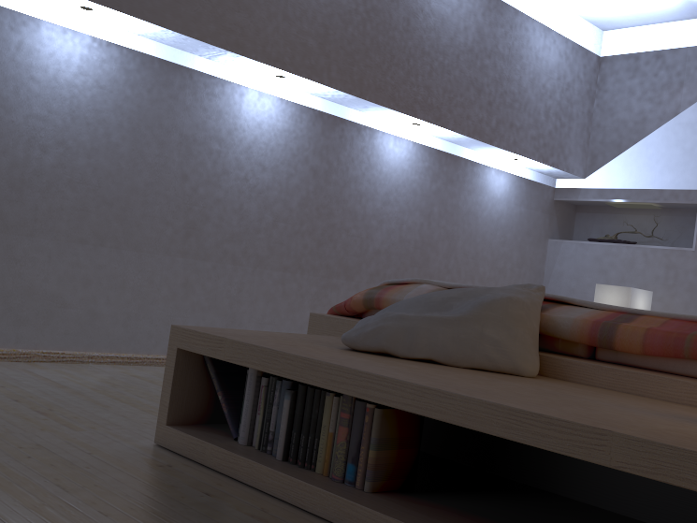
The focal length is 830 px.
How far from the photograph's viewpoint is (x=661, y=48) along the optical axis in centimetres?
520

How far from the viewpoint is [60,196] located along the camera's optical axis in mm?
3303

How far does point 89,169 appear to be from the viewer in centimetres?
338

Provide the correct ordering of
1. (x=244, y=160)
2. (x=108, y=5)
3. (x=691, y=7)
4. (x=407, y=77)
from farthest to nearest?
(x=691, y=7), (x=407, y=77), (x=244, y=160), (x=108, y=5)

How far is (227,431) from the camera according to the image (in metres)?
2.12

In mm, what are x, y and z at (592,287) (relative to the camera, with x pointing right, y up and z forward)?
(1591, -171, 5356)

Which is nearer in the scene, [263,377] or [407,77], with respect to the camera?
[263,377]

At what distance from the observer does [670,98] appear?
16.8 feet

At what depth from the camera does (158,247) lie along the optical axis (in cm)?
361

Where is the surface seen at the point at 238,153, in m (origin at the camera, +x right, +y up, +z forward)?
(-0.51, 0.50, 3.86)

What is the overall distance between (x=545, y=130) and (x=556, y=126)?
11 centimetres

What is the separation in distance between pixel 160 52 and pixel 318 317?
1.54m

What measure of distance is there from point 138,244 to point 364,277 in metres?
1.35

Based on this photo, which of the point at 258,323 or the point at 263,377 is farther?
the point at 258,323

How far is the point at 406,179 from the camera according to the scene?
4638 mm

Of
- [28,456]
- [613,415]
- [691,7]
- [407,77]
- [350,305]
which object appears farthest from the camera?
[691,7]

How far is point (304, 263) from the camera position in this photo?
418 cm

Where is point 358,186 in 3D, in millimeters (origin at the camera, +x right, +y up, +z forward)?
(55, 397, 4392)

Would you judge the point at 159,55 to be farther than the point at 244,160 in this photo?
No

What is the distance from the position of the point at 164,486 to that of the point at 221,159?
2.26m

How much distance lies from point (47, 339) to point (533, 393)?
2.30 m

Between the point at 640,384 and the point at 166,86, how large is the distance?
2.46 m

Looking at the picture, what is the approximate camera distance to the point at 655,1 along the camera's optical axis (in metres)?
4.88
